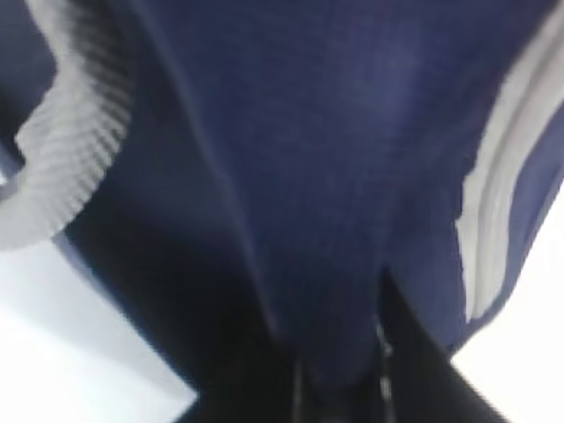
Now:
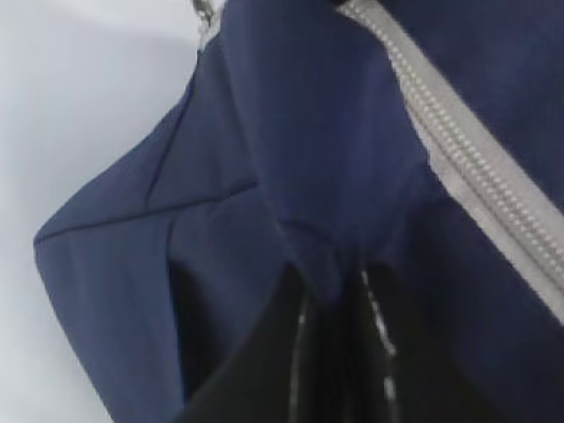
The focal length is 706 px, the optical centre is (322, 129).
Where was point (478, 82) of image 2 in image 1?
out of view
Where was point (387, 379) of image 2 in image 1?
on the gripper
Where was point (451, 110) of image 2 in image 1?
out of view
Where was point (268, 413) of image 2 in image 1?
on the gripper
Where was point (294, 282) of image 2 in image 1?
on the gripper
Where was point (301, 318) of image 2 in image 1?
on the gripper
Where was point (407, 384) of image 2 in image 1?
on the gripper
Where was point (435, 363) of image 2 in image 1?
on the gripper
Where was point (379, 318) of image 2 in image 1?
on the gripper
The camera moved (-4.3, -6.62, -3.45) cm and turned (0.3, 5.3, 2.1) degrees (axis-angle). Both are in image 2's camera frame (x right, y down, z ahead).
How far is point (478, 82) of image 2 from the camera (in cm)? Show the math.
Same point in image 1: out of view, so can't triangulate
Depth ≈ 13.2 cm
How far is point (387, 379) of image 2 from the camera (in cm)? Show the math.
Same point in image 1: it moves with the camera, so can't triangulate
Depth ≈ 8.1 cm
